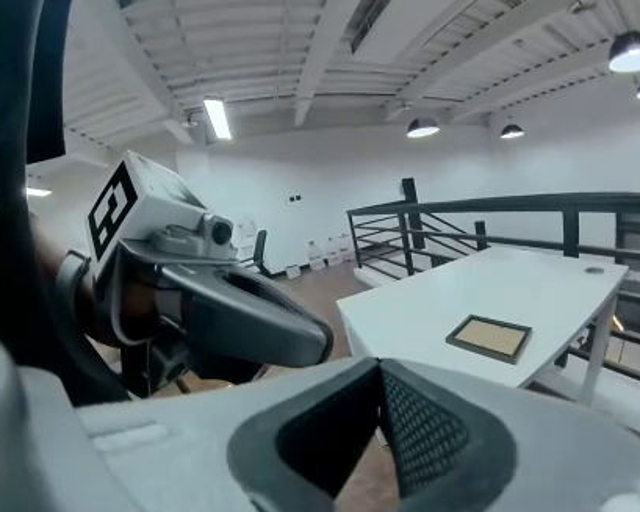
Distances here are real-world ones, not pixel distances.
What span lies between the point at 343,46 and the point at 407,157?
274.6cm

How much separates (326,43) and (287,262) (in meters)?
3.31

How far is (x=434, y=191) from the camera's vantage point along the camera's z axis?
448.0 centimetres

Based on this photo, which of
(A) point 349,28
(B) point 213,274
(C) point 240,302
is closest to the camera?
(C) point 240,302

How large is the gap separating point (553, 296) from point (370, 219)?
3.73 metres

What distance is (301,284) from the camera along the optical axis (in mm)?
3717

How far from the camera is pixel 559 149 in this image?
2943 mm

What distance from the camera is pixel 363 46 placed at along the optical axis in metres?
1.77

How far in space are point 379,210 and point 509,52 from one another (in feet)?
10.10

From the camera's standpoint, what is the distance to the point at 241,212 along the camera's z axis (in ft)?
13.35

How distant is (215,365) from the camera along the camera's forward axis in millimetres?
163

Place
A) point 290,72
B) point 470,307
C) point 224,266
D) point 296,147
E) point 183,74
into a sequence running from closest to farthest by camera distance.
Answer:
1. point 224,266
2. point 470,307
3. point 183,74
4. point 290,72
5. point 296,147

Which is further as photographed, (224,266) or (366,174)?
(366,174)

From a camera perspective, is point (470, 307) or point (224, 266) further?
point (470, 307)

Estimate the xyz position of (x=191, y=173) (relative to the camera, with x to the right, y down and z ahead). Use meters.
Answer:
(-2.160, -1.310, 3.708)

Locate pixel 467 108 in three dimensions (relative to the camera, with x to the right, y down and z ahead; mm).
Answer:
(2999, -3184, 3818)

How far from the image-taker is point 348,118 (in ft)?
13.41

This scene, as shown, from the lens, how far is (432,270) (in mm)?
842

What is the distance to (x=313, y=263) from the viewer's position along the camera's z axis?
14.147ft

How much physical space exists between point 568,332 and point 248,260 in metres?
3.48

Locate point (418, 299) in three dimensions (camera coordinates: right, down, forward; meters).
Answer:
(0.286, 0.134, 0.650)

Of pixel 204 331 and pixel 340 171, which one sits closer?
pixel 204 331

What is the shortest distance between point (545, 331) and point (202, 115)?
14.453 feet
